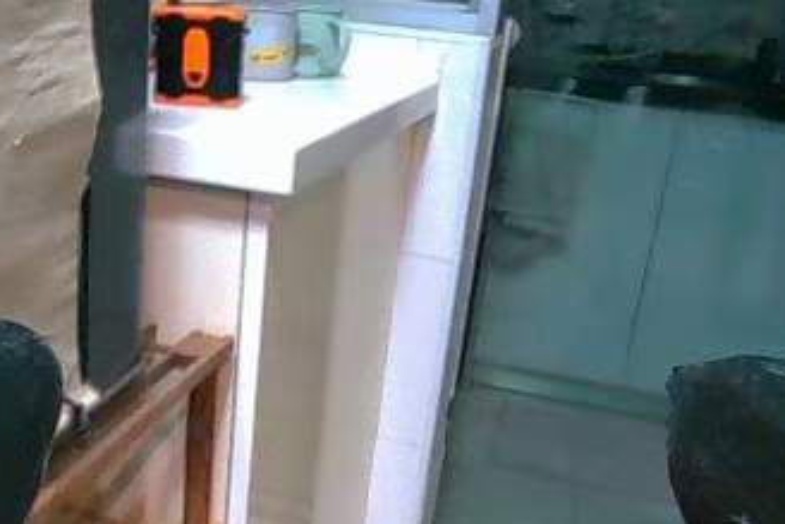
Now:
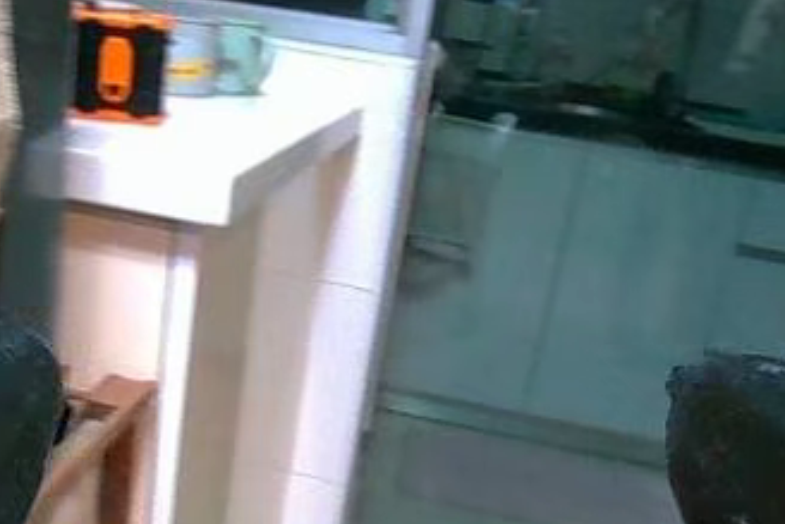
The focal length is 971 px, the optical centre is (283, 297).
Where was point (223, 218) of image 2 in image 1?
[288, 189]
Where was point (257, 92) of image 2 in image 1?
[335, 74]
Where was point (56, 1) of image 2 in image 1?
[133, 2]
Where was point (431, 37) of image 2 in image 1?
[506, 14]
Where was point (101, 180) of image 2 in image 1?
[184, 157]
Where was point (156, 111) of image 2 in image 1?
[236, 94]
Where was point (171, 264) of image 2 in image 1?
[246, 231]
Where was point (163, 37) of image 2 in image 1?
[241, 27]
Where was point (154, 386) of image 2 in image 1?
[232, 341]
